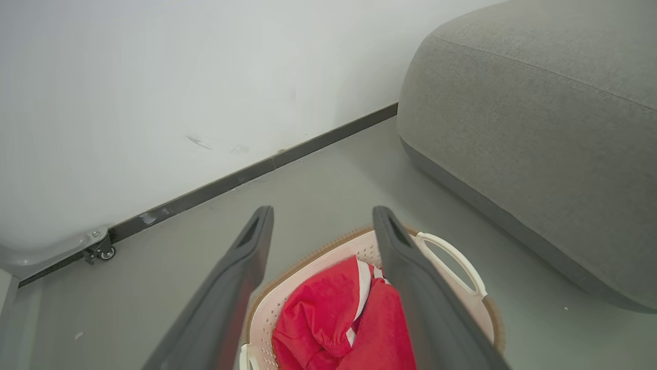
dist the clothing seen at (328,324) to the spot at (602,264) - 42 cm
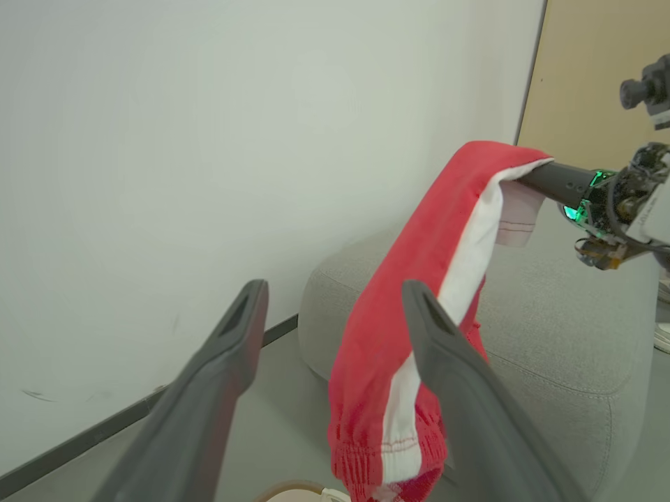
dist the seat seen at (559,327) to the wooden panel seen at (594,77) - 168 cm
